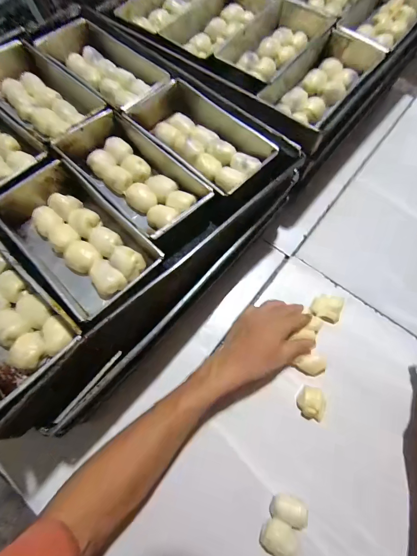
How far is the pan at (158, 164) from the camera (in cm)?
35.8
